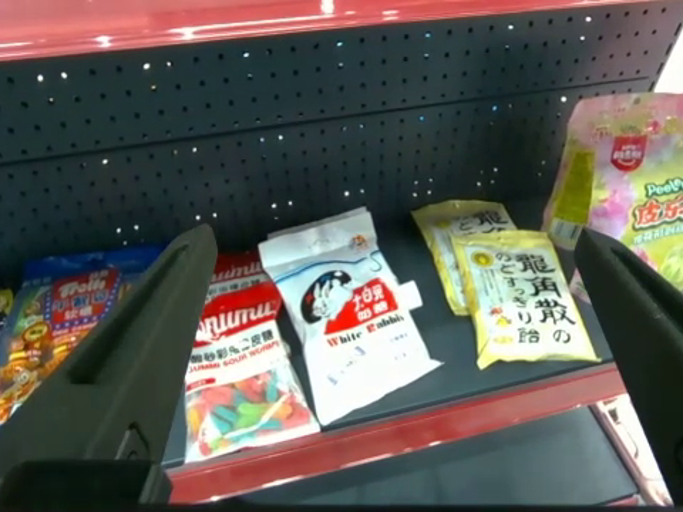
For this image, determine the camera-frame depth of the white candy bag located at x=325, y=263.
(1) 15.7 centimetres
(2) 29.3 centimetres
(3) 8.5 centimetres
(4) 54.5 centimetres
(4) 54.5 centimetres
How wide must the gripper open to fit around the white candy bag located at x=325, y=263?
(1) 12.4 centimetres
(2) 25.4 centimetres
(1) 12.4 centimetres
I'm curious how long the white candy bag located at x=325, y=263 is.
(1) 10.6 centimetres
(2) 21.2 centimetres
(2) 21.2 centimetres
